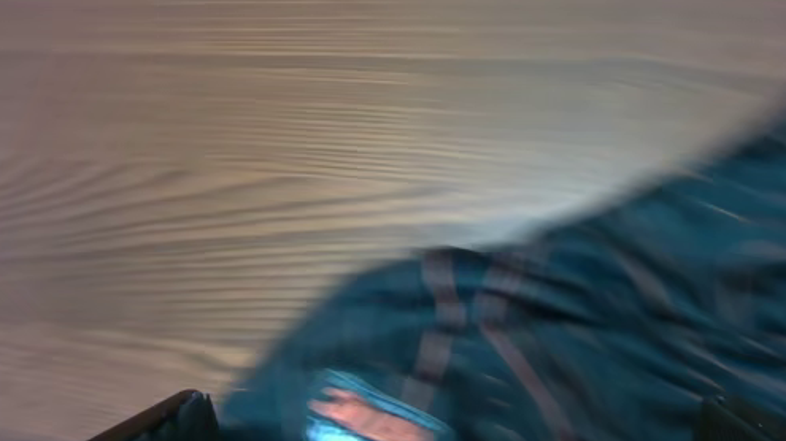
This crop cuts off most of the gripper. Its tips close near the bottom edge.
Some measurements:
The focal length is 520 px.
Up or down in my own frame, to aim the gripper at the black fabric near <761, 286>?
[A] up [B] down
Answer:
B
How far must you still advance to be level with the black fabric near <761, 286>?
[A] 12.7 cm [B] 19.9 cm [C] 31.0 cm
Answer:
B
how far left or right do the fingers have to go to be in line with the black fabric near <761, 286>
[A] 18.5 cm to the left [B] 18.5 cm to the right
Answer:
B
